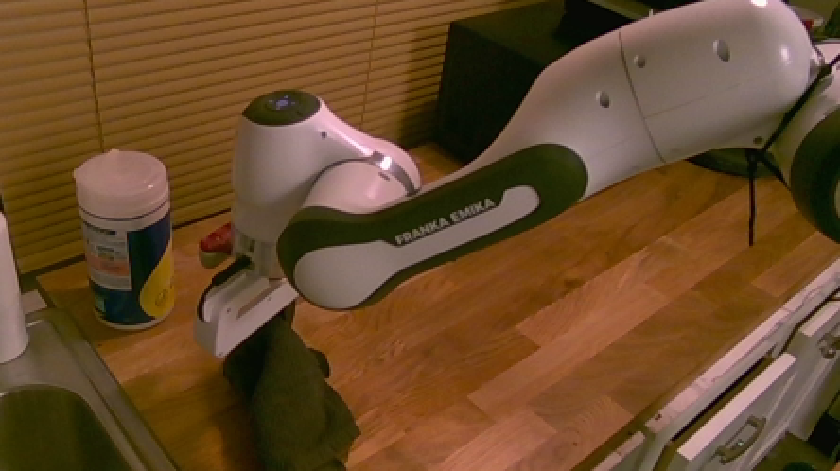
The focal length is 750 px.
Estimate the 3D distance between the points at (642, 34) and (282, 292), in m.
0.44
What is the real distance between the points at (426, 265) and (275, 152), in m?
0.17
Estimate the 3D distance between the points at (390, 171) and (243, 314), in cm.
22.1
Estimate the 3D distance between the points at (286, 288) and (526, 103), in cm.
35.2
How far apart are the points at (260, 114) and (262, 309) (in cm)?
22.4
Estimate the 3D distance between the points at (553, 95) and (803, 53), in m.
0.16
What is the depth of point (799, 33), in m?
0.50
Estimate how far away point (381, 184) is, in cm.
66.1
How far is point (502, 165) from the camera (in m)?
0.55
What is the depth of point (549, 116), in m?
0.56
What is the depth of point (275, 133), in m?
0.66
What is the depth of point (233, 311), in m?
0.75
